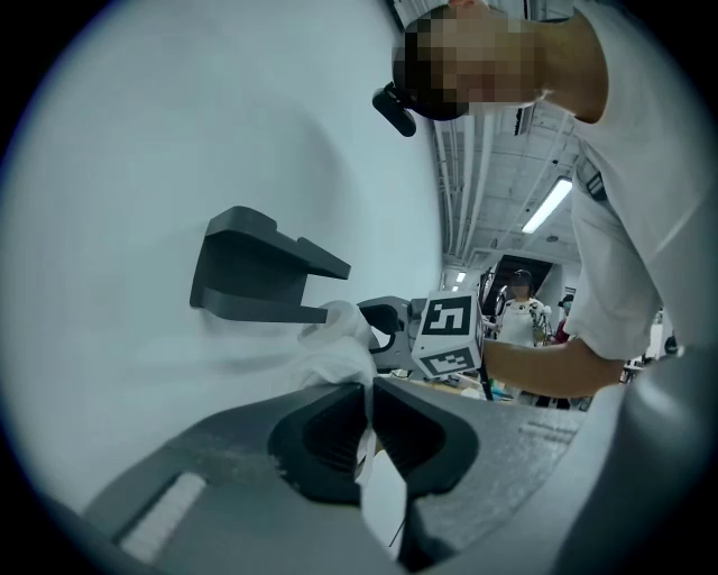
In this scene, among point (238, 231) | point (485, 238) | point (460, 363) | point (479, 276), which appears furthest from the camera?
point (479, 276)

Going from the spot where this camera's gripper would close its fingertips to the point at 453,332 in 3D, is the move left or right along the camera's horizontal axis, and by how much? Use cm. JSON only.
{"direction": "right", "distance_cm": 8.4}

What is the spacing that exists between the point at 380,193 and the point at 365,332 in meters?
0.44

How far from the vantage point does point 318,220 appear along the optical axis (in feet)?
0.96

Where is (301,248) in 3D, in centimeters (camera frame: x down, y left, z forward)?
(-4.0, 5.9, 15.8)

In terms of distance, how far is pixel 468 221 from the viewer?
87.92 inches

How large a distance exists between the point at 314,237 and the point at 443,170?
181.2cm

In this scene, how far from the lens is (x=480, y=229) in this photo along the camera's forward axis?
8.602 ft

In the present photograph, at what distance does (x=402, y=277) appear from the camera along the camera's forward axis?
847 millimetres

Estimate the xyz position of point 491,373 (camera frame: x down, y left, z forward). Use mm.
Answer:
(119, -184, 191)

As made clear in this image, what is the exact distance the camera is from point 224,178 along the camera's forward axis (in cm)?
14.3

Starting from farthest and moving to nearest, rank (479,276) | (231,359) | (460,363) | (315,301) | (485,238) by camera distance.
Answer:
(479,276)
(485,238)
(315,301)
(231,359)
(460,363)

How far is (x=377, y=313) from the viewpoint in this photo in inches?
10.98

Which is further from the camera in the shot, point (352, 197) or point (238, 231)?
point (352, 197)

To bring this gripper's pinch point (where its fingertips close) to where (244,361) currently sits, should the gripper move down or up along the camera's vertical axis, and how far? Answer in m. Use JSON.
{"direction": "down", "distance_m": 0.051}

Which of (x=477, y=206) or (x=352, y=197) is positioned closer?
(x=352, y=197)

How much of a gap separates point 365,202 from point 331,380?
42.9 cm

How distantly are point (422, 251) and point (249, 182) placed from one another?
1.23m

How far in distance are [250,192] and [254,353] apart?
0.740 ft

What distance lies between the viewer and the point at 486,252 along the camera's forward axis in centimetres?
298.1

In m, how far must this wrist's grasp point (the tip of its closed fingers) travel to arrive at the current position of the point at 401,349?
0.11

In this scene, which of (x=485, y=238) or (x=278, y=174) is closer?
(x=278, y=174)

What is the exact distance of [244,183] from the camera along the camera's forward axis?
16.5 cm

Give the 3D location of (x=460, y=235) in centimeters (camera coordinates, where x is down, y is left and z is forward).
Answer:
(-92.4, -167.2, 257.2)

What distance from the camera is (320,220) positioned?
296mm

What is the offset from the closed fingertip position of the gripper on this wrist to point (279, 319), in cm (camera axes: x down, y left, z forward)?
(-2.2, 9.5, 5.8)

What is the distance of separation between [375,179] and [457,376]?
43.63 inches
